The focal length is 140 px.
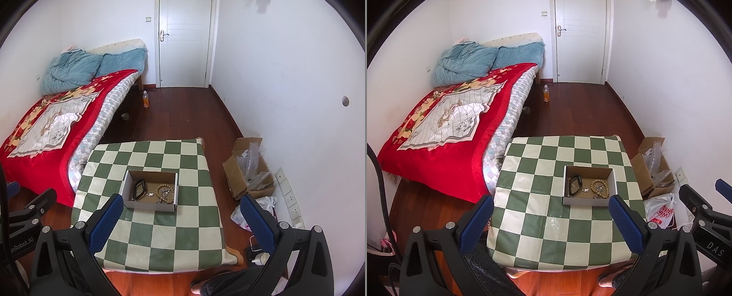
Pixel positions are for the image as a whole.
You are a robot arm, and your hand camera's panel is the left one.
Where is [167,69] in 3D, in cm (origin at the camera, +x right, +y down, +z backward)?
(-23.3, -145.3, -207.0)

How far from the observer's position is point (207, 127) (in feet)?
5.07

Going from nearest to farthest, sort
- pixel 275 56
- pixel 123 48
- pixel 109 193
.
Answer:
pixel 109 193 < pixel 275 56 < pixel 123 48

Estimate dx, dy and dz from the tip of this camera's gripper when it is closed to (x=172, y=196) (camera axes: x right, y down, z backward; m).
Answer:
(-0.032, 0.114, -0.365)

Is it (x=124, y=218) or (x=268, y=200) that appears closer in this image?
(x=124, y=218)

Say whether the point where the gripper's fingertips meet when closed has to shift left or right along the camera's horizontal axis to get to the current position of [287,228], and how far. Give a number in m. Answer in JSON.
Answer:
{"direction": "right", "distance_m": 0.062}

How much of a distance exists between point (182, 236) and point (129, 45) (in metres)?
2.41

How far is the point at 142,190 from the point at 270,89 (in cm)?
105.0

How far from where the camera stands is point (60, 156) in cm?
52.6

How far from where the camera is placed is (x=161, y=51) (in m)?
1.81

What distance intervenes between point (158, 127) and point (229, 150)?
786mm

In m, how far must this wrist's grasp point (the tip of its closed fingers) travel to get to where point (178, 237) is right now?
0.36

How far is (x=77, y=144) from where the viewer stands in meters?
0.62

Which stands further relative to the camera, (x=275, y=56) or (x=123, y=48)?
(x=123, y=48)

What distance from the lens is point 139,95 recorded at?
6.812 ft

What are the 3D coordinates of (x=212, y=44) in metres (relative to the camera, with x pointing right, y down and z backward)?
(0.513, -1.808, -1.727)

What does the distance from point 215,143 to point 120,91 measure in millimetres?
1066

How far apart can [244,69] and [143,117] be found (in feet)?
4.20

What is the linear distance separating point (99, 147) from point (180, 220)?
1.815 ft

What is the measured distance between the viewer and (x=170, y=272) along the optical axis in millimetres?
325

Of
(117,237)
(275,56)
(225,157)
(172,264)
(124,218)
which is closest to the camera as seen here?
(172,264)

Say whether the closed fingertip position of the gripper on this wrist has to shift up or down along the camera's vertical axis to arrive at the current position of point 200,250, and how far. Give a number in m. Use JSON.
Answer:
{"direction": "down", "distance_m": 0.268}

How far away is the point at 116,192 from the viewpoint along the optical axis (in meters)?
0.50

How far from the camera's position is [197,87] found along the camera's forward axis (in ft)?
7.77

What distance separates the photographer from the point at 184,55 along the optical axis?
6.188 feet

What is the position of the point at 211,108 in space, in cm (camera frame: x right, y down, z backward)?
(41.5, -62.4, -182.9)

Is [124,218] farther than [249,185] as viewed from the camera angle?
No
